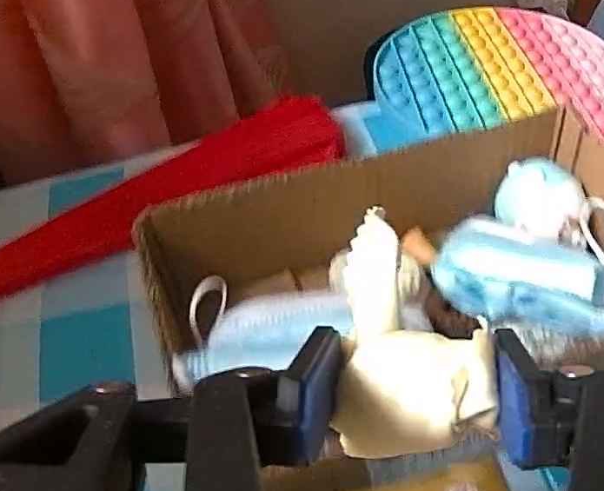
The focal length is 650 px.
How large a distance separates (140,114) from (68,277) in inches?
6.69

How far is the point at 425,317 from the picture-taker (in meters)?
0.281

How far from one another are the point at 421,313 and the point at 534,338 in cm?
5.2

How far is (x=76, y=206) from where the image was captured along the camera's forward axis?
0.378 meters

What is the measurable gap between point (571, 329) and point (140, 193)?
0.253 metres

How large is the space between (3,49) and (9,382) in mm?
293

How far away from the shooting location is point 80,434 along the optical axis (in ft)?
0.280

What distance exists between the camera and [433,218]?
1.093 ft

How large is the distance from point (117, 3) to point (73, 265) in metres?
0.188

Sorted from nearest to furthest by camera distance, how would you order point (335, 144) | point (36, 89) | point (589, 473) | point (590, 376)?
point (589, 473)
point (590, 376)
point (335, 144)
point (36, 89)

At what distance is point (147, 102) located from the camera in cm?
47.9

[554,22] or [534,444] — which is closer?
[534,444]

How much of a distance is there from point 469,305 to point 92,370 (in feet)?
0.620

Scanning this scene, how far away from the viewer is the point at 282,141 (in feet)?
1.265

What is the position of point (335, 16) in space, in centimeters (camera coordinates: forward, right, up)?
(109.6, 5.2, 40.3)

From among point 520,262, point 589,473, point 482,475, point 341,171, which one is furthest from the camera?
point 341,171

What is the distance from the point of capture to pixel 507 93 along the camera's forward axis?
0.414 meters

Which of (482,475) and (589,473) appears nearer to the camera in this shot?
(589,473)

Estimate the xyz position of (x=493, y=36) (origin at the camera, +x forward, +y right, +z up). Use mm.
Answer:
(467, 145, 161)

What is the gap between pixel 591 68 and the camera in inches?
16.93

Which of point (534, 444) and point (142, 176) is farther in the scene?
point (142, 176)

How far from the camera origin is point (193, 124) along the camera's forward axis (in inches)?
24.25

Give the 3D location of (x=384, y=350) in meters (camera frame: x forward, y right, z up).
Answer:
(0.135, 0.017, -0.022)
